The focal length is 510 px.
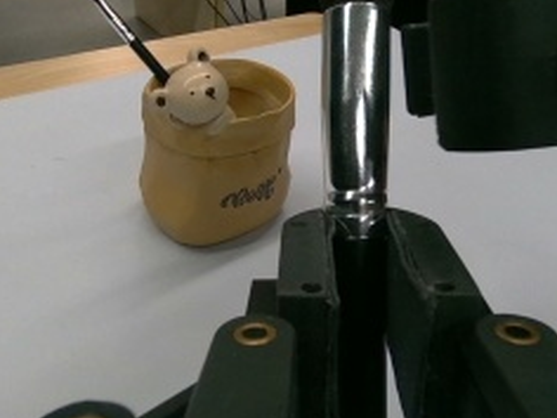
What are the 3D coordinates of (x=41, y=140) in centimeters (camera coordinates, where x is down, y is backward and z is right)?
(-4.6, -35.2, -15.8)

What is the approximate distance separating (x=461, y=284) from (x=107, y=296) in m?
0.216

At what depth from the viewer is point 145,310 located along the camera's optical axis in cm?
25.1

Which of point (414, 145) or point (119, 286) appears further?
point (414, 145)

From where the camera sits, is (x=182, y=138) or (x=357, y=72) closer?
(x=357, y=72)

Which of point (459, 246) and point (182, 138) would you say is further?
point (459, 246)

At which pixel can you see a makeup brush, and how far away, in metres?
[355, 107], 0.088 metres

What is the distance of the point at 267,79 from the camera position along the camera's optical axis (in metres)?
0.288

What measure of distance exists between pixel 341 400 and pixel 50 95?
37.8 cm

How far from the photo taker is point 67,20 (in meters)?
1.969

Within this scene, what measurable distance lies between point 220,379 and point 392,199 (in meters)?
0.284

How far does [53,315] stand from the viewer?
0.804 ft

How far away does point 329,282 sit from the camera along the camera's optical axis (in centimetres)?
7.6

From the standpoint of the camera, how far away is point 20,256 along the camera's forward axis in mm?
272

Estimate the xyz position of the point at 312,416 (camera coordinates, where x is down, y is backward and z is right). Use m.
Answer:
(0.031, -0.076, 0.005)

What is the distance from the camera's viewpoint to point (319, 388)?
75mm

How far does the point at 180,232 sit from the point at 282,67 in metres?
0.244

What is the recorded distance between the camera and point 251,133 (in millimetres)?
250
